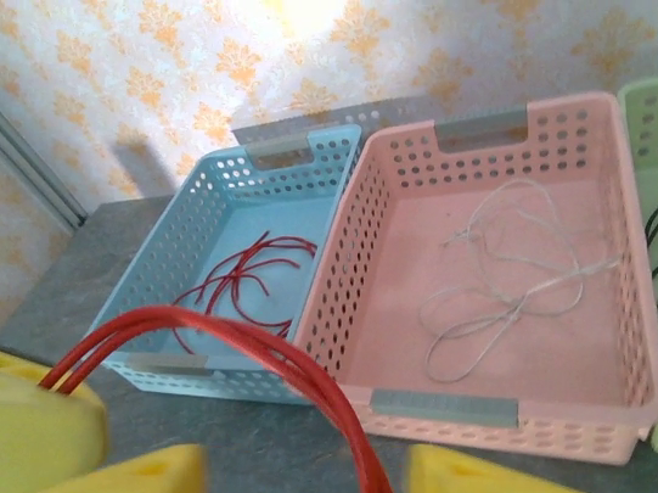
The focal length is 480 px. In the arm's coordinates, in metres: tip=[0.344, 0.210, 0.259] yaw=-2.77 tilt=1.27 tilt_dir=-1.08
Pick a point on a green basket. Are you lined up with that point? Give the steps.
Green basket: pixel (657, 102)
Spot straight below the gripper: below the image
Offset right in the image ≈ 0.237 m
Offset up in the image ≈ 0.334 m
Image right, in the arm's axes = (cos(yaw), sin(yaw)) = (cos(-2.77), sin(-2.77)) = (-0.932, -0.363)
Image up, in the arm's axes = (-sin(yaw), cos(yaw)) = (0.363, -0.932)
Move = offset right · image right + offset up · image up = 0.237 · (-0.932, -0.363) + 0.334 · (0.363, -0.932) = (-0.100, -0.397) m
Target = tip + move = (0.344, 0.210) + (-0.100, -0.397) = (0.244, -0.187) m
Length of the move = √((-0.100)² + (-0.397)²) = 0.409 m
Lined up (within 0.02 m)? 0.409 ≥ 0.02, so no
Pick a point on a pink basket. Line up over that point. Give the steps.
Pink basket: pixel (571, 386)
Spot straight below the gripper: below the image
Offset right in the image ≈ 0.099 m
Offset up in the image ≈ 0.138 m
Image right, in the arm's axes = (cos(yaw), sin(yaw)) = (cos(-2.77), sin(-2.77)) = (-0.932, -0.363)
Image up, in the arm's axes = (-sin(yaw), cos(yaw)) = (0.363, -0.932)
Move = offset right · image right + offset up · image up = 0.099 · (-0.932, -0.363) + 0.138 · (0.363, -0.932) = (-0.042, -0.165) m
Target = tip + move = (0.344, 0.210) + (-0.042, -0.165) = (0.302, 0.045) m
Length of the move = √((-0.042)² + (-0.165)²) = 0.170 m
Already lined up (within 0.02 m)? 0.170 ≥ 0.02, so no
